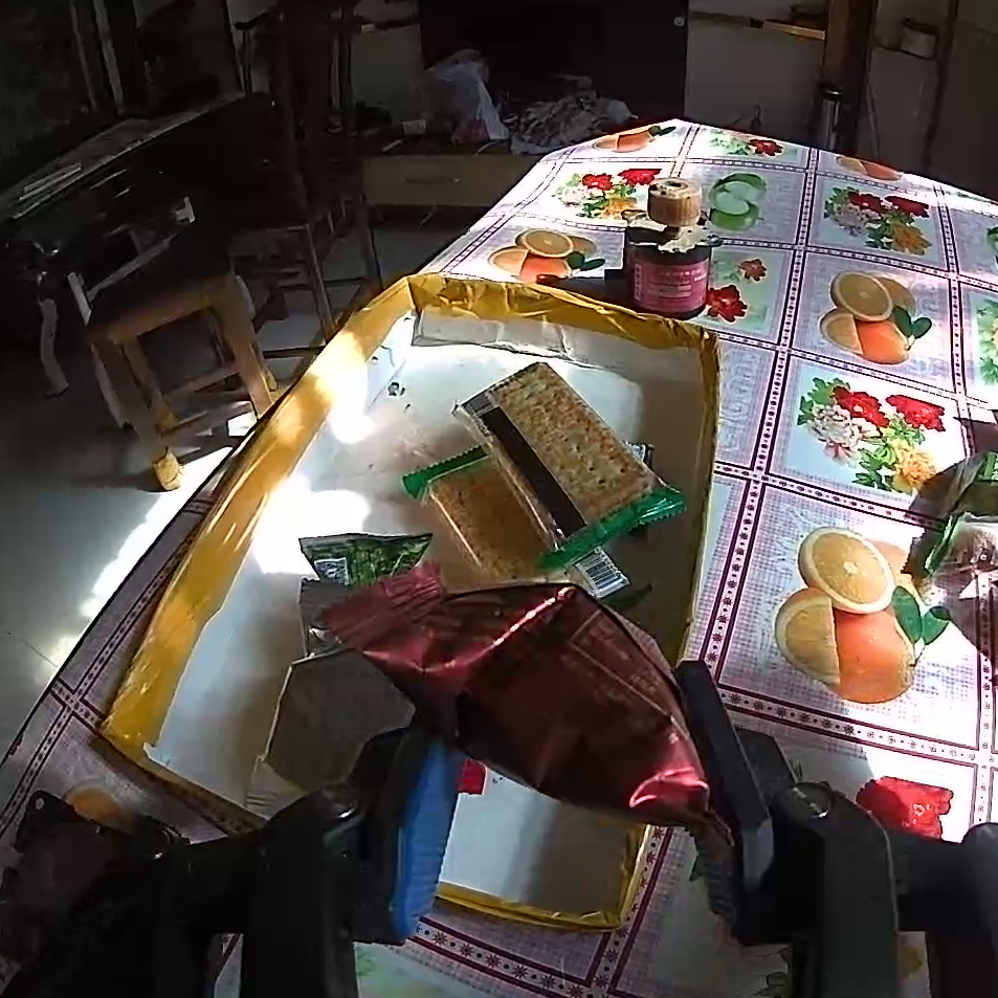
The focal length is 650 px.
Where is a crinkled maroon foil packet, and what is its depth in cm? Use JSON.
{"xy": [563, 696], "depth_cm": 9.5}
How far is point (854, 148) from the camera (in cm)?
182.4
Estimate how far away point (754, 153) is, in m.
0.526
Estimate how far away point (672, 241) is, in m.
0.379
